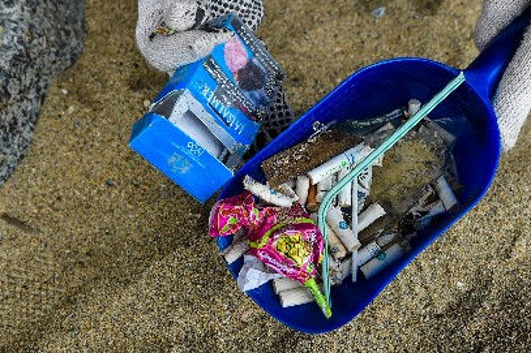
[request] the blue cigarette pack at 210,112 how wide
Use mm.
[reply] 56 mm.
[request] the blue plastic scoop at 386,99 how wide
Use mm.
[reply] 102 mm.
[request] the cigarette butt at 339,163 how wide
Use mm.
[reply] 7 mm.
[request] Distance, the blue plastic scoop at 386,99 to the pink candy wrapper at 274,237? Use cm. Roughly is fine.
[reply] 12 cm.
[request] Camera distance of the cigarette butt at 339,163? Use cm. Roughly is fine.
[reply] 61 cm.
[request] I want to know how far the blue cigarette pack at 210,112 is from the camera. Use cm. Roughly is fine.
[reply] 60 cm.
